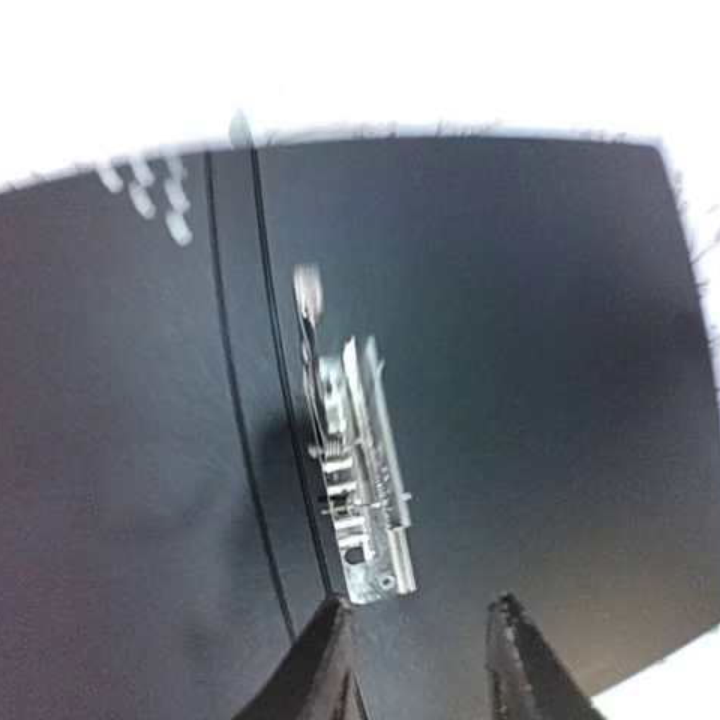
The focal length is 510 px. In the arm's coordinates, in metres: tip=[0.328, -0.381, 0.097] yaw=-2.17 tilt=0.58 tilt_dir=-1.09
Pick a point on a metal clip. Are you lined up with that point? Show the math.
Metal clip: at (368, 509)
Where the gripper would land: (340, 502)
Gap right in the picture ≈ 0.011 m
Gap up in the picture ≈ -0.003 m
Picture right, in the arm's axes = (cos(yaw), sin(yaw)) = (cos(-2.17), sin(-2.17)) = (-0.564, -0.826)
Picture up, in the arm's axes = (-sin(yaw), cos(yaw)) = (0.826, -0.564)
Move = gap right * picture right + gap up * picture up = 0.011 * (-0.564, -0.826) + (-0.003) * (0.826, -0.564) = (-0.009, -0.007) m
Target = tip + move = (0.328, -0.381) + (-0.009, -0.007) = (0.319, -0.388) m
Distance to move = sqrt((-0.009)^2 + (-0.007)^2) = 0.011 m
Lined up (within 0.02 m)? 0.011 < 0.02, so yes
